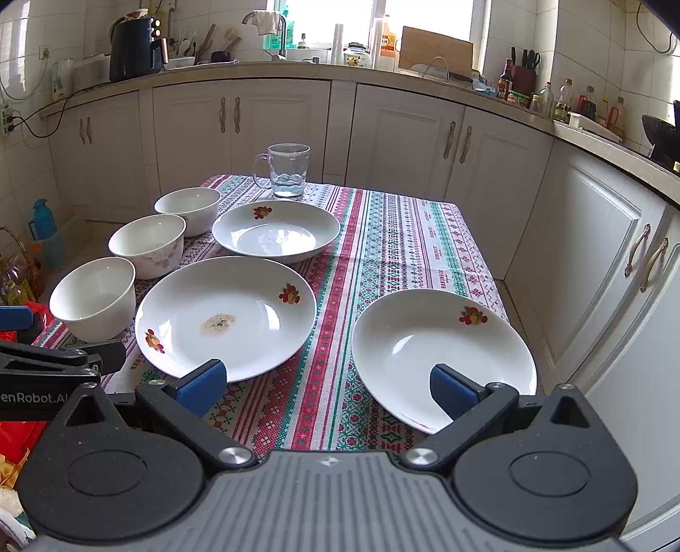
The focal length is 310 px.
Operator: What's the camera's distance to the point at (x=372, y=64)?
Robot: Roughly 116.5 cm.
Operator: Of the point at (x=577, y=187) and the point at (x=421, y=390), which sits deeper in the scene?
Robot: The point at (x=577, y=187) is further.
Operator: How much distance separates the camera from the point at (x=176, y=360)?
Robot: Somewhere near 26.2 cm.
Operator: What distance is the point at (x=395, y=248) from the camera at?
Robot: About 46.9 cm.
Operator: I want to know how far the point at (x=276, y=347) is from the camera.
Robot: I'd say 28.9 cm.
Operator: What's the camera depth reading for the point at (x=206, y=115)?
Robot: 101.1 cm or so.
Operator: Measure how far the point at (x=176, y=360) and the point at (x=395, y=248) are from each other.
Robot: roughly 34.3 cm
